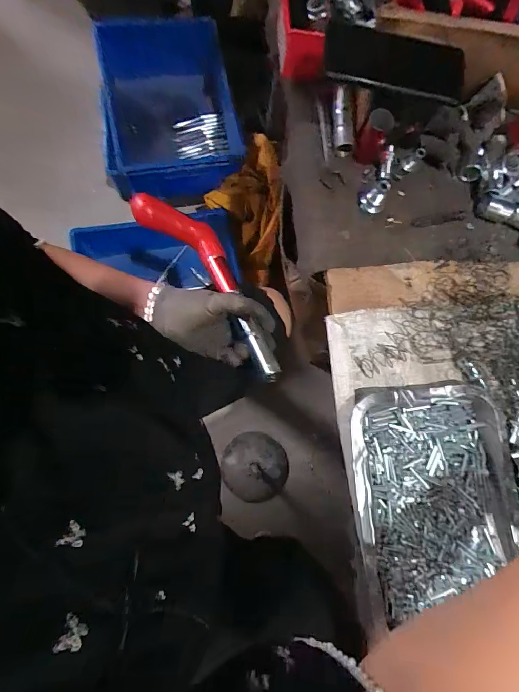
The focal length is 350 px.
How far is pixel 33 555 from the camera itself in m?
0.201

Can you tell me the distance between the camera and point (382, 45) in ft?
1.350

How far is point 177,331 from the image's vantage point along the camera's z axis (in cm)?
44.4

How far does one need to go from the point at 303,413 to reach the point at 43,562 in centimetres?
82.3

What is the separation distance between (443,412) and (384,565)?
18.1cm

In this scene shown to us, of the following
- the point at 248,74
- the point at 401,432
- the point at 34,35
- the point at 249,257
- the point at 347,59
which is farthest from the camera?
the point at 34,35

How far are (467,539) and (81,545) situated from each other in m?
0.390

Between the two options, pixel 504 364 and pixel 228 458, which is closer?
pixel 504 364

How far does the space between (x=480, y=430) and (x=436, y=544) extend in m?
0.139

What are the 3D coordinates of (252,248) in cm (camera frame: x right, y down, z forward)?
(-1.9, -25.8, 91.3)

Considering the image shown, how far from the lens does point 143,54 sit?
35.10 inches

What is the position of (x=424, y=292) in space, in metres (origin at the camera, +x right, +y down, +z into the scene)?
(0.215, -0.070, 0.448)

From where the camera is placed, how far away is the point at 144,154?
3.089 feet

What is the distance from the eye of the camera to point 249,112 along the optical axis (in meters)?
1.124

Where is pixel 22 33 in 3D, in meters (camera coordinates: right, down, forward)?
(-0.762, -1.005, 1.121)

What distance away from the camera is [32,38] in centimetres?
112.5

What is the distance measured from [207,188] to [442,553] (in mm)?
869

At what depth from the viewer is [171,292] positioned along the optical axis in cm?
44.7

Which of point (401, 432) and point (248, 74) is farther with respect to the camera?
point (248, 74)

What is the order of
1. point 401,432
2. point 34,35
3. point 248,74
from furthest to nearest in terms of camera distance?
point 34,35 > point 248,74 > point 401,432

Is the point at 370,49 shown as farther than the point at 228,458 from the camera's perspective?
No

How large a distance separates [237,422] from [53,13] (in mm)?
1351

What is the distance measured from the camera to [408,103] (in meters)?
0.397
